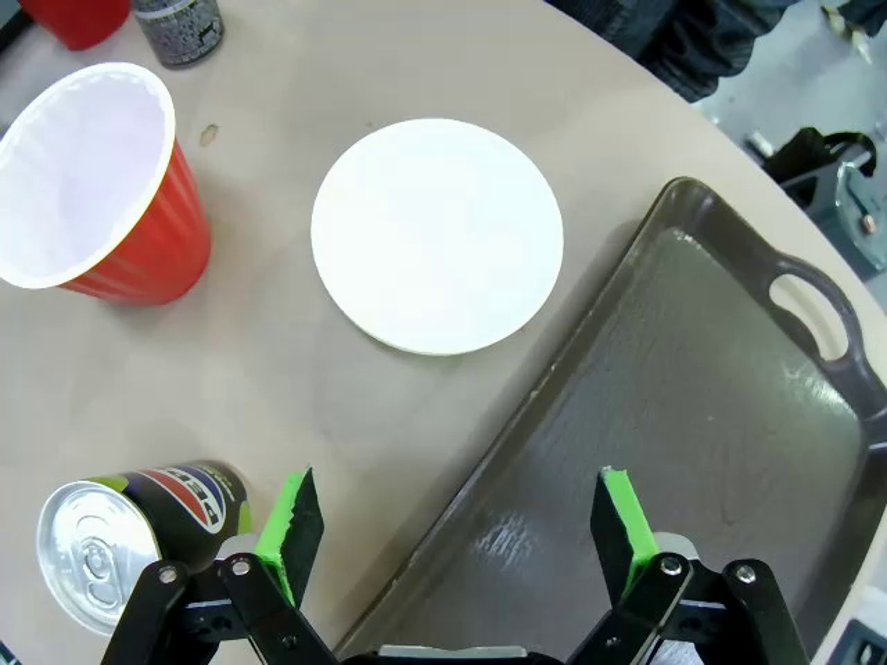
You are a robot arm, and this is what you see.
Operator: What's the depth of the bowl in this frame (cm)? Tell me briefly.
Robot: Looks like 21.7 cm.
Operator: Depth to the can, please. [cm] Tell me briefly.
Robot: Close to 12.0 cm.
Operator: width of the bowl (cm)? Answer in a sentence.
Robot: It's about 11.2 cm across.
Operator: What's the as-the-crow-flies distance from the bowl at pixel (x=437, y=233) to the can at pixel (x=132, y=542) (cm)? Tell me briefly.
Robot: ~17.0 cm
